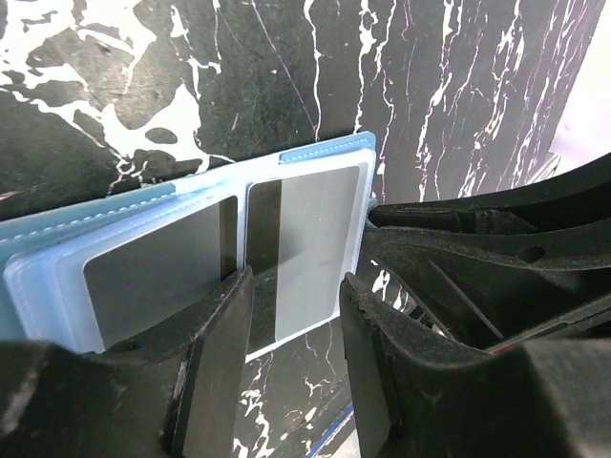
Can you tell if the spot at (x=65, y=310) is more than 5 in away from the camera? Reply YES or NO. NO.
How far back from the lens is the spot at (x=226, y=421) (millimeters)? 104 mm.
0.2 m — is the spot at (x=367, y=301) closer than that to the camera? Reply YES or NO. YES.
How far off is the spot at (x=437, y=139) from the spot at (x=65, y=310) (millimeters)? 218 mm.
